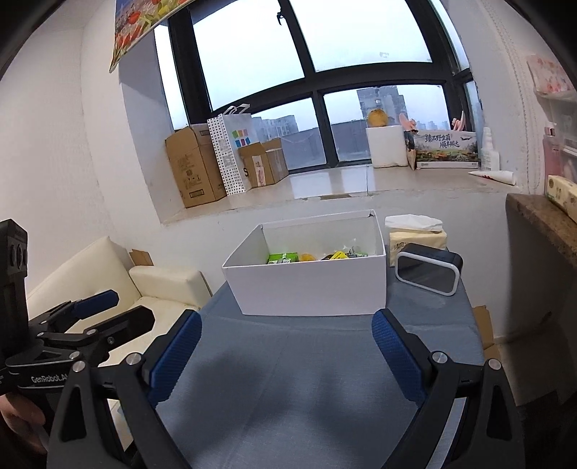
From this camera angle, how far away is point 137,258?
1.189 metres

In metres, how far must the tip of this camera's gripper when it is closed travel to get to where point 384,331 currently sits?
0.059

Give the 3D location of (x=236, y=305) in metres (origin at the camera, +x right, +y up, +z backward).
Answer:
(-0.108, -0.126, -0.476)

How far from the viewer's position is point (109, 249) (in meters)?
1.001

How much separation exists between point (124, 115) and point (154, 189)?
1.382 feet

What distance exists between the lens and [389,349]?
0.288 feet

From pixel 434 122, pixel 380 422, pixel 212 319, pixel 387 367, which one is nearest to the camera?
pixel 380 422

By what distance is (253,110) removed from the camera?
41.93 inches

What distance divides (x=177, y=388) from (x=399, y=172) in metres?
0.914

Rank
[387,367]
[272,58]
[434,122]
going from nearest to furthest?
[387,367], [434,122], [272,58]

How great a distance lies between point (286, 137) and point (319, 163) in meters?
0.234

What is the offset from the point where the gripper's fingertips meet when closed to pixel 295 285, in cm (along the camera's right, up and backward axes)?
(1.7, -2.3, -23.5)

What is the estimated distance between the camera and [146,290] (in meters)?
1.137

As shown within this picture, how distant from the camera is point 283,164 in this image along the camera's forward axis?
43.68 inches

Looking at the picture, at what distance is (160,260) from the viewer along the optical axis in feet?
3.574

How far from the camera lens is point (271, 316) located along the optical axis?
42.0 centimetres

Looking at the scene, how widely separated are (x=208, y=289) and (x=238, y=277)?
2.363ft

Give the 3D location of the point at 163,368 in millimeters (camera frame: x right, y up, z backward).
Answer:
(-46, -46, -67)

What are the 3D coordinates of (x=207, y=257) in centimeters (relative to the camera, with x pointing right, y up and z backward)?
(-33.5, -3.6, -92.6)

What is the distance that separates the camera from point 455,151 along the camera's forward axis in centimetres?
61.8

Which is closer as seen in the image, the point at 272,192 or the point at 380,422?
the point at 380,422

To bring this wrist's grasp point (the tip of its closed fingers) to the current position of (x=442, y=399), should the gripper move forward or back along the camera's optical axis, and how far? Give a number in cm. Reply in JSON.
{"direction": "back", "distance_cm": 8.5}

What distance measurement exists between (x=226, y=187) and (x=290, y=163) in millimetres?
396

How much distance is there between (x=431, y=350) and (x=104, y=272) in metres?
1.434

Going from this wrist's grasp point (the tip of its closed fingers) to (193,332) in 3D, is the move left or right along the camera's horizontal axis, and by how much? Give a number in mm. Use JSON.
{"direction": "left", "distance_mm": 46}

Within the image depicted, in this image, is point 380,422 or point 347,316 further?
point 347,316
